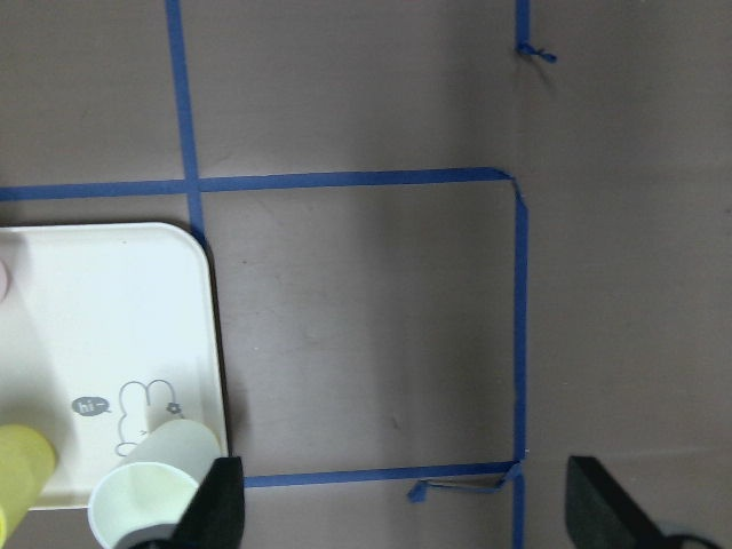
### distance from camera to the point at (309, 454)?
The point at (309, 454) lies at roughly 42.6 centimeters from the camera.

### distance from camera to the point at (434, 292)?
The point at (434, 292) lies at roughly 40.4 centimeters from the camera.

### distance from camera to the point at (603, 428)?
The point at (603, 428) lies at roughly 43.3 centimeters from the camera.

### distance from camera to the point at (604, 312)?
The point at (604, 312) lies at roughly 41.3 centimeters from the camera.

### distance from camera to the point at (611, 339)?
The point at (611, 339) lies at roughly 41.8 centimeters from the camera.

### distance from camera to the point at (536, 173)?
The point at (536, 173) lies at roughly 38.9 centimeters from the camera.

